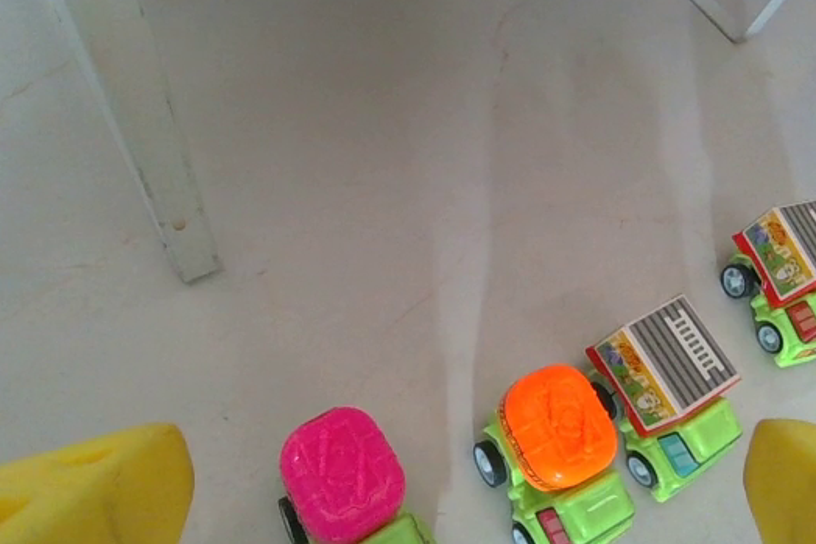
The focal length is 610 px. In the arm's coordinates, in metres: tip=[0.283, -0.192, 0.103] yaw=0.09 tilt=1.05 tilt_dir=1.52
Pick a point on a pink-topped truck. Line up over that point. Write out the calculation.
Pink-topped truck: at (348, 499)
Spot straight below the gripper: (407, 511)
Gap right in the picture ≈ -0.014 m
Gap up in the picture ≈ 0.001 m
Picture right, in the arm's axes = (cos(yaw), sin(yaw)) = (cos(0.09), sin(0.09)) = (0.996, 0.090)
Picture up, in the arm's axes = (-sin(yaw), cos(yaw)) = (-0.090, 0.996)
Move = gap right · picture right + gap up · picture up = -0.014 · (0.996, 0.090) + 0.001 · (-0.090, 0.996) = (-0.014, 0.000) m
Goal = tip + move = (0.283, -0.192) + (-0.014, 0.000) = (0.269, -0.192) m
Distance to move = √((-0.014)² + 0.000²) = 0.014 m
Lined up already (within 0.02 m)? 0.014 < 0.02, so yes
